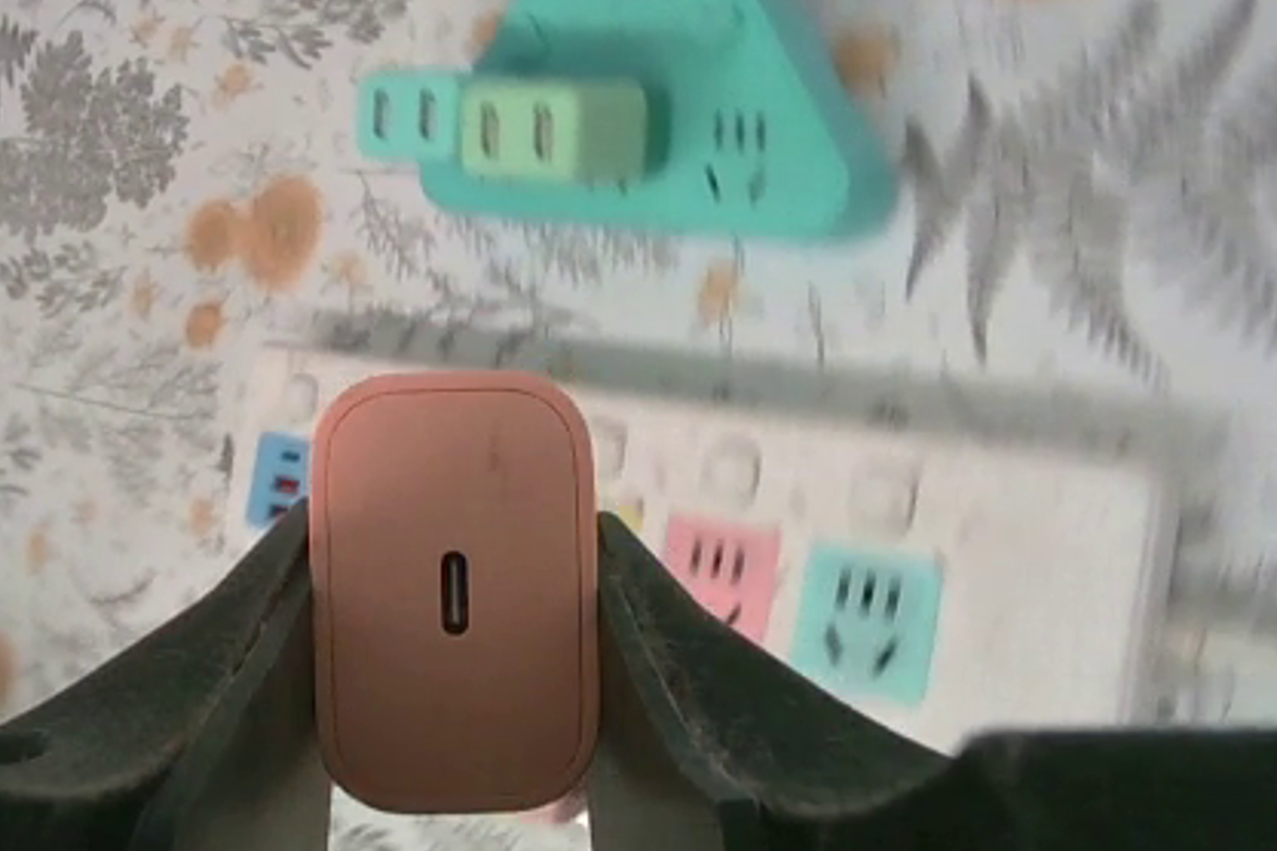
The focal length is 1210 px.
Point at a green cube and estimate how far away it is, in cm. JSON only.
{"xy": [522, 130], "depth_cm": 32.0}
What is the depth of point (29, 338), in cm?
59.1
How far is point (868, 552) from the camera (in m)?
0.301
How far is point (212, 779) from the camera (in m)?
0.078
